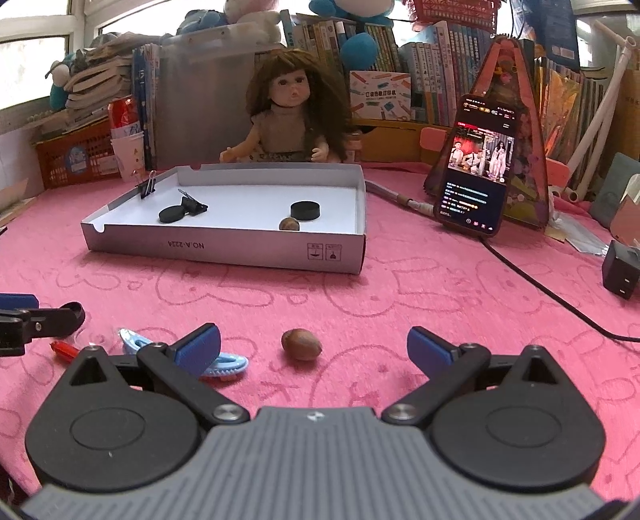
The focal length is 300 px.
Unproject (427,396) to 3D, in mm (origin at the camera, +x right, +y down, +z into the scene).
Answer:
(26, 34, 62)

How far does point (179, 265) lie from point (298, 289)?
11.4 centimetres

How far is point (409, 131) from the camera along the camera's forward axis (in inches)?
20.41

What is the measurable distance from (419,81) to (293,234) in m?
0.464

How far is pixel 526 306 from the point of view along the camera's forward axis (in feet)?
0.653

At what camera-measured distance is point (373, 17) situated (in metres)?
0.489

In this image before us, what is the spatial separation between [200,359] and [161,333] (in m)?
0.096

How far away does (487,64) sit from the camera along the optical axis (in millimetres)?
271

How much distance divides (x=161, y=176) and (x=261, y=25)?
1.266 feet

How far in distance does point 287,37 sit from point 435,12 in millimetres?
314

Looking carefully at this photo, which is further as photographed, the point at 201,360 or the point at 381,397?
the point at 381,397

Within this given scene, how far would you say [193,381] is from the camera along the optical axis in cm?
6.8

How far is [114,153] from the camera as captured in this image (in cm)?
50.0

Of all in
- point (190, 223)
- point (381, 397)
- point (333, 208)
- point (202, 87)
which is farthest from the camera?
point (202, 87)

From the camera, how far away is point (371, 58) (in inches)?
18.73

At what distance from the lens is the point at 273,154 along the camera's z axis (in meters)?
0.498

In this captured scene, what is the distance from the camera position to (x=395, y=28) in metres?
0.480

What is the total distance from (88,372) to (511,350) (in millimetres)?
224

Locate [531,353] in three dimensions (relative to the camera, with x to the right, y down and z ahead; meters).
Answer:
(0.069, 0.031, 0.074)

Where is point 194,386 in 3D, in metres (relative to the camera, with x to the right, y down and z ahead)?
(-0.031, 0.033, 0.065)

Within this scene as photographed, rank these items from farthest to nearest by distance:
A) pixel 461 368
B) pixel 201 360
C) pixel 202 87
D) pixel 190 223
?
pixel 202 87, pixel 190 223, pixel 201 360, pixel 461 368

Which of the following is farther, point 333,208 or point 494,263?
point 333,208

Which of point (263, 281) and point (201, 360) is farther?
point (263, 281)
